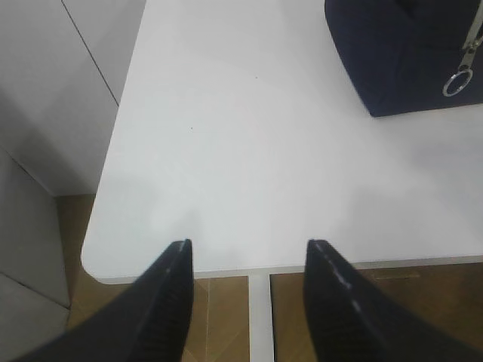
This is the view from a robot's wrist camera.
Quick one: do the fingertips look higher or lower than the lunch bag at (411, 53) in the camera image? Lower.
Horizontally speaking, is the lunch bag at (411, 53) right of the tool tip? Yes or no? Yes.
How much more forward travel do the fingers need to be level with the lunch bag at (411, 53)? Around 233 mm.
